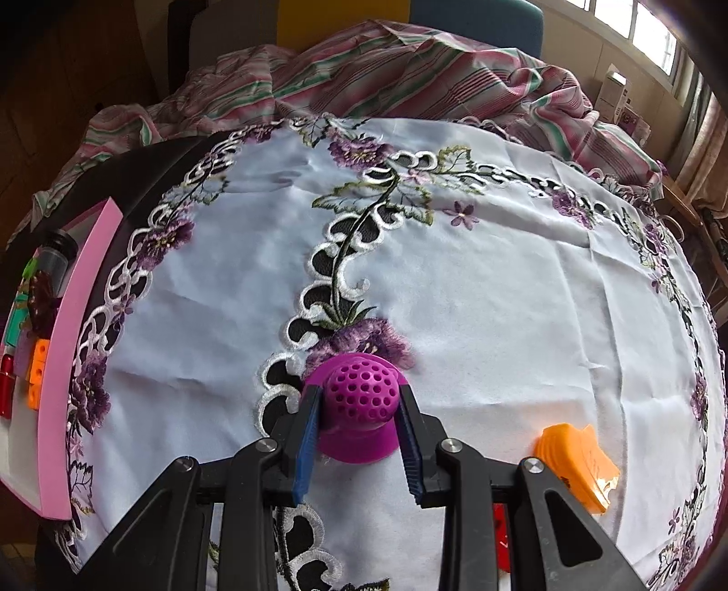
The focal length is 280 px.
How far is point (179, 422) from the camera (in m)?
0.126
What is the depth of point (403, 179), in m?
0.221
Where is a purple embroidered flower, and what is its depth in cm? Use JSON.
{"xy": [372, 335], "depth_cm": 15.6}
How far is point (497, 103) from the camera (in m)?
0.279
